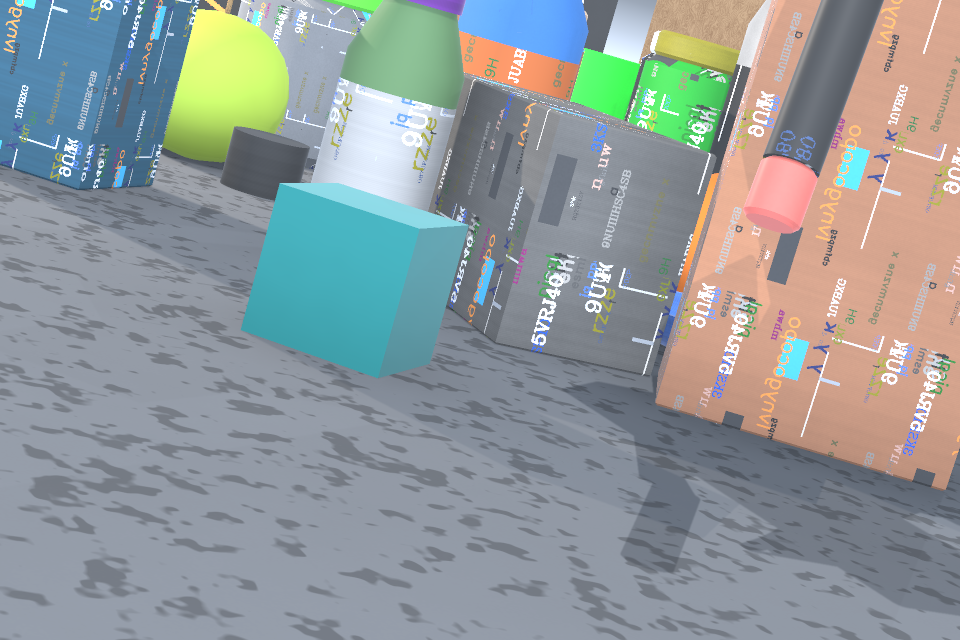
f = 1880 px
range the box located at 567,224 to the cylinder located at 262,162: 237 mm
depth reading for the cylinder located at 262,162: 830 mm
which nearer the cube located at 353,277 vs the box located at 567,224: the cube
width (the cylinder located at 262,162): 34 mm
